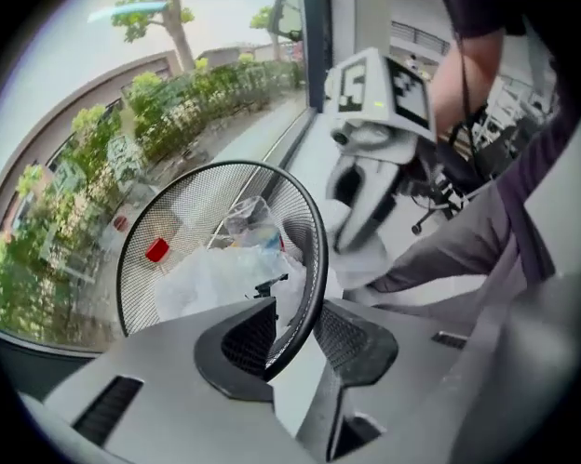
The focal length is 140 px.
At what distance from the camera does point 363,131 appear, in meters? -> I'd estimate 0.102m.
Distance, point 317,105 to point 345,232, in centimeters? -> approx 116.9cm
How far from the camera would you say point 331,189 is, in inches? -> 6.6in, roughly.
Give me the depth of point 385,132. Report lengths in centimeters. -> The camera is 8.6cm from point 385,132.
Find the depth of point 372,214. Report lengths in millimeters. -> 112mm, roughly.
